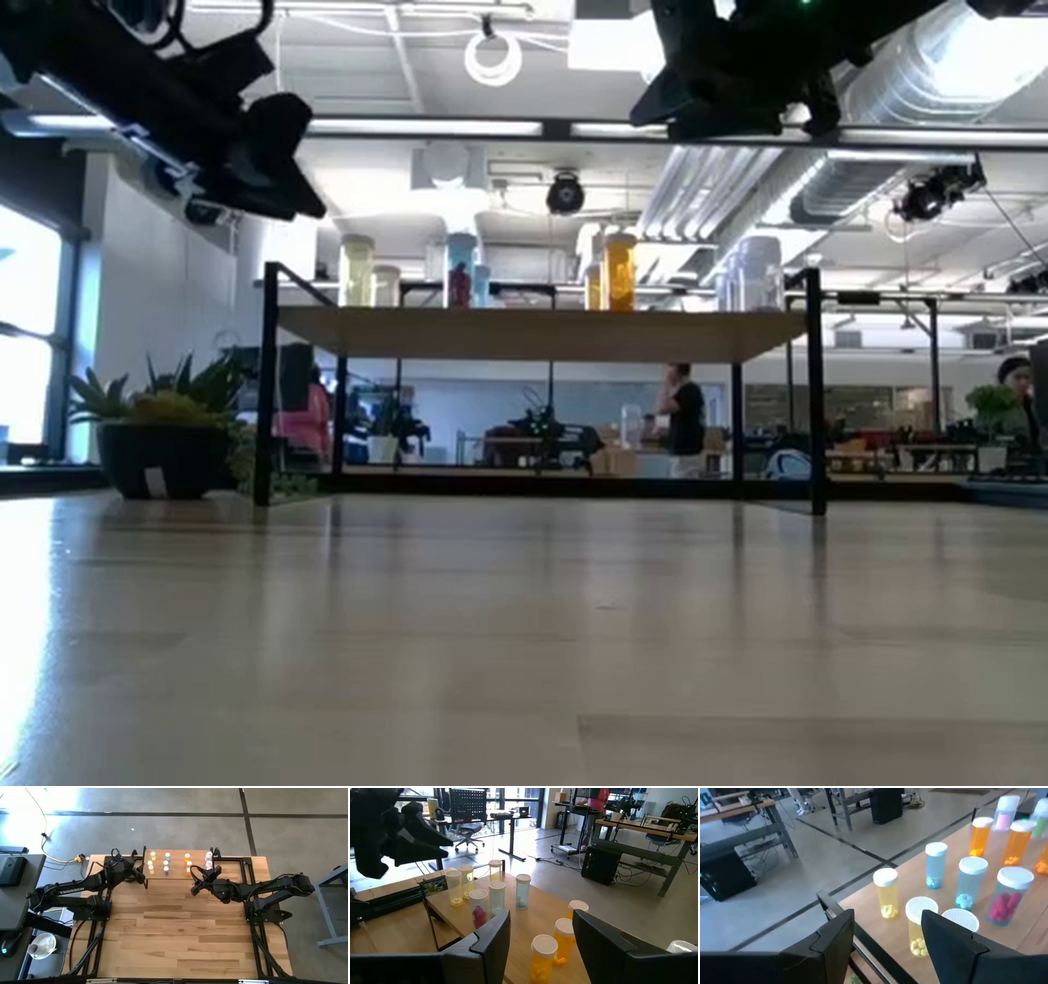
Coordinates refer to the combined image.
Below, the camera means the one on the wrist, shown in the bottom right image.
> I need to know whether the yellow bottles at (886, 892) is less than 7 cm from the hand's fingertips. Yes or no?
no
